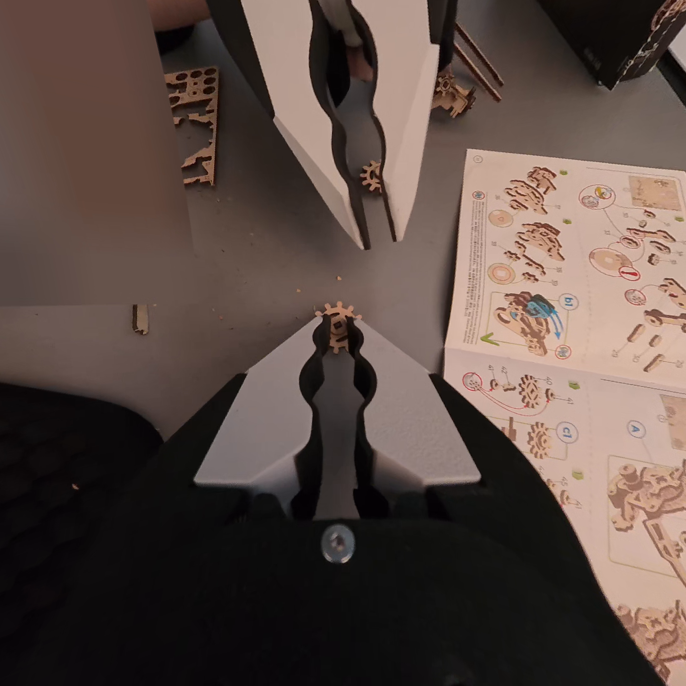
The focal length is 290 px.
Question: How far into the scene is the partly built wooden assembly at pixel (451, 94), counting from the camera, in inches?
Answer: About 7.9 in.

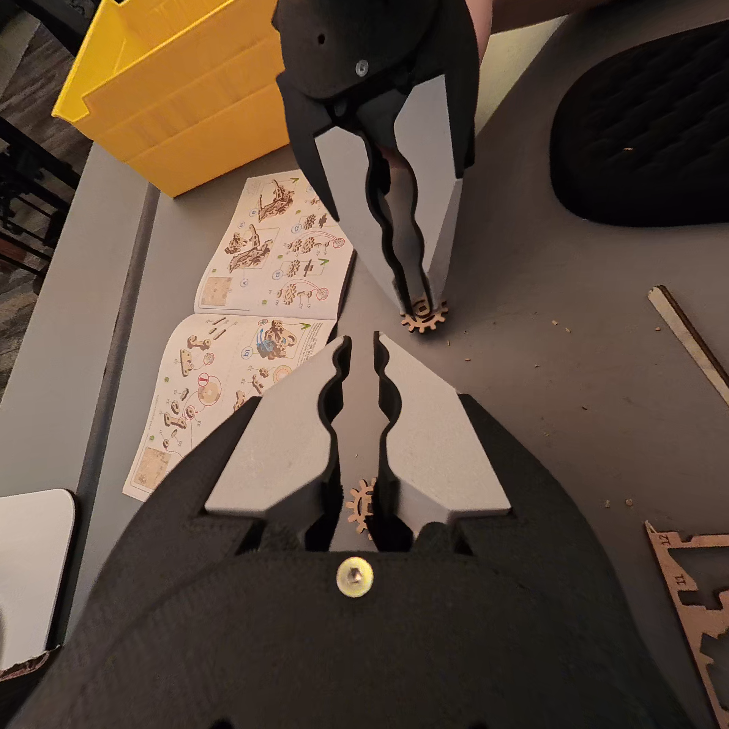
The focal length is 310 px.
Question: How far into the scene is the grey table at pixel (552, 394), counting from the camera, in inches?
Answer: About 6.2 in.

